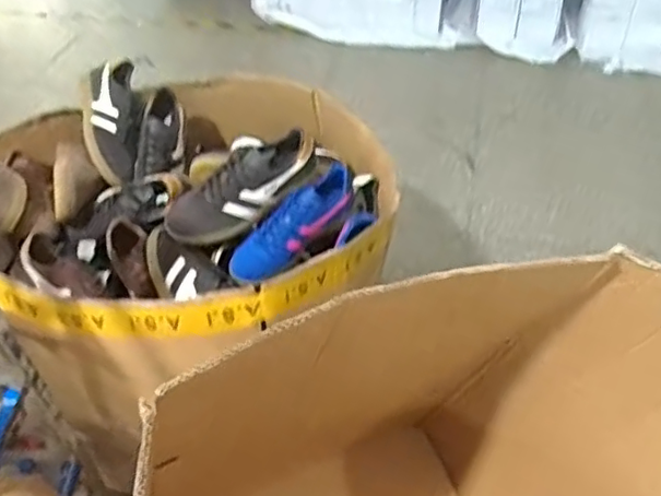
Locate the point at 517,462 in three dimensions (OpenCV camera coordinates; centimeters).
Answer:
(29.3, 33.6, 102.4)

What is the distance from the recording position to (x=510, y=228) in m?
2.062

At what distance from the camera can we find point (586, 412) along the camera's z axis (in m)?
0.894

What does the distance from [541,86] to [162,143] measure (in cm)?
189.9

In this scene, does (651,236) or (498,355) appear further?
(651,236)

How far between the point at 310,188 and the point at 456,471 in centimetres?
55.1

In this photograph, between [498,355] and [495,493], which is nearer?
[498,355]

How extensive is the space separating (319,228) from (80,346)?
1.474 ft

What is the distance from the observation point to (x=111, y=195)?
1.252m

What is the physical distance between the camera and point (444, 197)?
213.8 centimetres

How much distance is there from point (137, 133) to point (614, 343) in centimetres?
97.9

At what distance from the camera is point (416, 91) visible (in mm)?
2712

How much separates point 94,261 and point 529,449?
83.9 cm

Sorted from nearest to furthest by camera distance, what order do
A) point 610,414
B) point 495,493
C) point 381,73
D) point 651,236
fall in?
point 610,414, point 495,493, point 651,236, point 381,73

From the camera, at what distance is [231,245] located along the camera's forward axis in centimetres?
118.3

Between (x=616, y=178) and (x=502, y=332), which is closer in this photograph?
(x=502, y=332)

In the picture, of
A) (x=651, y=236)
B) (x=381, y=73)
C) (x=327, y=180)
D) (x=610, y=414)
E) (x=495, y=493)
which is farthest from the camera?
(x=381, y=73)

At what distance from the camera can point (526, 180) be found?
2232mm

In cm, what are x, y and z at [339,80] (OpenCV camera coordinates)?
(3.6, -68.9, 268.5)

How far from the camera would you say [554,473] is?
3.221 ft

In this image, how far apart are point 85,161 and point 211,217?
0.363 m

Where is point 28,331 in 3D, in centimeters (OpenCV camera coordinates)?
(-48.4, 13.4, 104.8)

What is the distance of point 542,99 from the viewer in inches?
103.27
